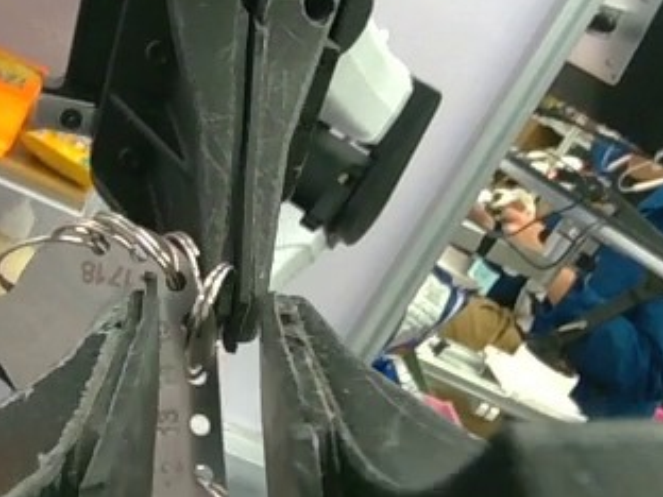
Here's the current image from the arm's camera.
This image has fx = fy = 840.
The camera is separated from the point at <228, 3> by 182 mm.
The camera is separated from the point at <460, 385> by 1441 mm.
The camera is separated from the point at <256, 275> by 167 mm.
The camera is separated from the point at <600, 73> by 965 mm.
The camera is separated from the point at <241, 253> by 168 mm.
